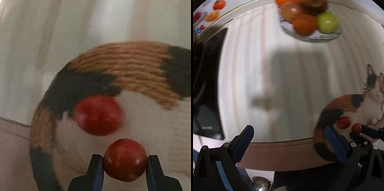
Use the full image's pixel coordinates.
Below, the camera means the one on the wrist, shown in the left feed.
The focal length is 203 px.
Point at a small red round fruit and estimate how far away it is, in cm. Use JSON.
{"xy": [125, 159], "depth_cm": 10.7}
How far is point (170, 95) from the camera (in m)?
0.13
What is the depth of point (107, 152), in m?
0.11
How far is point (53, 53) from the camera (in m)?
0.15
